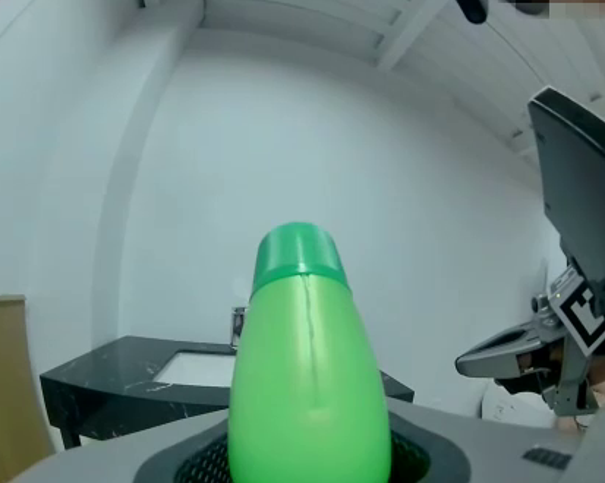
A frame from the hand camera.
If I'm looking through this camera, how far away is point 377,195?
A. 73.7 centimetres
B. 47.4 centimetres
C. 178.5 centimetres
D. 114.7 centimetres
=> D
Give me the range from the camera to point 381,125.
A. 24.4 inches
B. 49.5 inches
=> B
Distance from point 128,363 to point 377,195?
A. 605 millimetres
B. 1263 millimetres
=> B
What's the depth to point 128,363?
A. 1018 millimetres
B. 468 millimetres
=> B
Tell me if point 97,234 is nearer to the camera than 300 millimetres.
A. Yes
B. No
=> B
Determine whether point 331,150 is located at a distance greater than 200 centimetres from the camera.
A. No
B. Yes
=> A
